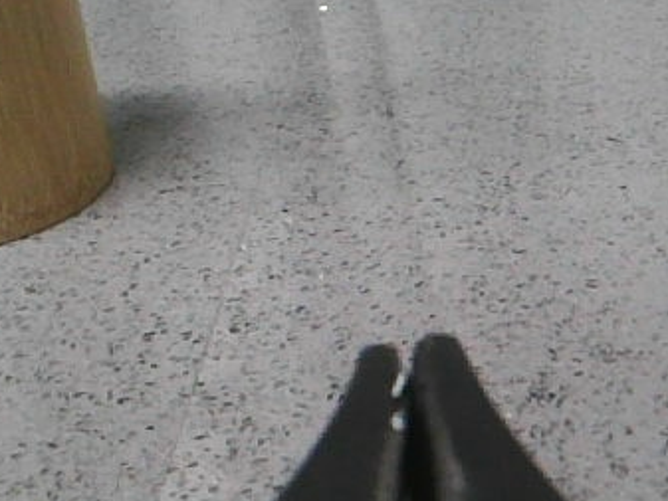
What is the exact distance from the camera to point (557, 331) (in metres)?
0.246

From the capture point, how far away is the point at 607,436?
8.45 inches

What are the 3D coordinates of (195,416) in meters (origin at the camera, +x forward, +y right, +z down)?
(0.235, -0.032, 0.038)

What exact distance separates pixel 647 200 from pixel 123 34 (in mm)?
276

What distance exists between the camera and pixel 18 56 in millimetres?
286

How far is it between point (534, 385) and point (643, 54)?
0.699ft

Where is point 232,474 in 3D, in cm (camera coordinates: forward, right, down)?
(21.9, -2.1, 4.7)

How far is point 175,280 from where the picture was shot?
11.15 inches

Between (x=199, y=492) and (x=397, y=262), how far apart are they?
0.092 m

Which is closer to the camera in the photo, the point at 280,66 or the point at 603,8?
the point at 280,66

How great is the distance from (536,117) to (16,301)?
18.6cm

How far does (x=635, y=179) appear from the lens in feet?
1.002

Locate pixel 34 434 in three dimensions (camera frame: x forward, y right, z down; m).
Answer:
(0.236, -0.068, 0.041)

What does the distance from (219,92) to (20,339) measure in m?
0.161

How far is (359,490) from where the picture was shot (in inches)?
3.26

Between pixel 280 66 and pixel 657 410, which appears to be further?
pixel 280 66

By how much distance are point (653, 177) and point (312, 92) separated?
14.5 centimetres

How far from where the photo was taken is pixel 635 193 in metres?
0.298

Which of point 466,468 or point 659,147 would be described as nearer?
point 466,468

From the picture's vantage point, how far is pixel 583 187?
305 millimetres

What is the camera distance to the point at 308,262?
285 millimetres

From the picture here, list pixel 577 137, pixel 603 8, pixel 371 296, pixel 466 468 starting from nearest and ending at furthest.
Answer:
pixel 466 468, pixel 371 296, pixel 577 137, pixel 603 8

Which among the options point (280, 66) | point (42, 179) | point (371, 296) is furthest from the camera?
point (280, 66)
